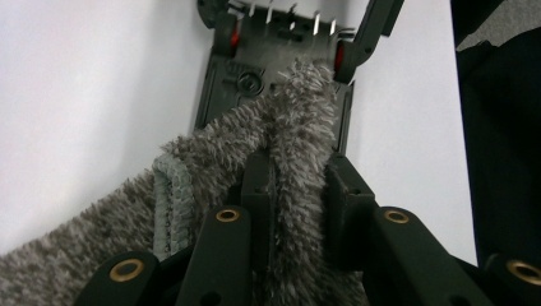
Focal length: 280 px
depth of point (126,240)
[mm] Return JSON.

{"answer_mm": 98}

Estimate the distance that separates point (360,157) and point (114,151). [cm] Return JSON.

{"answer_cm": 13.4}

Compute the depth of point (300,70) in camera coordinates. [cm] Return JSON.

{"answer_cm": 9.4}

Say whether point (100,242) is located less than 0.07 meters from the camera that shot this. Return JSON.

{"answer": false}

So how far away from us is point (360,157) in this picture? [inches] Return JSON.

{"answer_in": 6.2}

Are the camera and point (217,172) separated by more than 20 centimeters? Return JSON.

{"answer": false}

